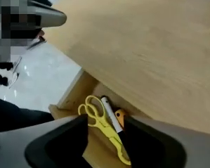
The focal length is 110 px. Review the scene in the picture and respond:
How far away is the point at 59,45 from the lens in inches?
11.95

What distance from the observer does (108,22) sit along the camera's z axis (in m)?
0.260

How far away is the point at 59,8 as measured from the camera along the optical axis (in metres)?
0.432

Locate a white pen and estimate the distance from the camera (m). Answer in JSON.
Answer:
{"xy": [111, 114], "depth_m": 0.285}

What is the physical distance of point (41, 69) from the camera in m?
1.061

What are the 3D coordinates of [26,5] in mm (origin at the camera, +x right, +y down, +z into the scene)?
(-128, -120, 116)

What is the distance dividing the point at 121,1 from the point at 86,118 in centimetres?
35.1

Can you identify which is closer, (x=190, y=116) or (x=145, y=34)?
(x=190, y=116)

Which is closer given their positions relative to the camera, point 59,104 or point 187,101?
point 187,101

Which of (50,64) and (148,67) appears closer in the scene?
(148,67)

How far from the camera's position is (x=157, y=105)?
0.161m

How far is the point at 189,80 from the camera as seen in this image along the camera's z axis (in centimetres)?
15.1

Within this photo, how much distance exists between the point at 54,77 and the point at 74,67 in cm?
23.4

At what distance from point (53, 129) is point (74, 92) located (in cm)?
24.2

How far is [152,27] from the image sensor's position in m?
0.205

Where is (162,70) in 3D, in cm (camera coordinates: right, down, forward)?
(10.2, -2.2, 17.4)

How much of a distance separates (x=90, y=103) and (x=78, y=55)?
0.146 meters

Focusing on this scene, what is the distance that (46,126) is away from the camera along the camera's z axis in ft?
0.253
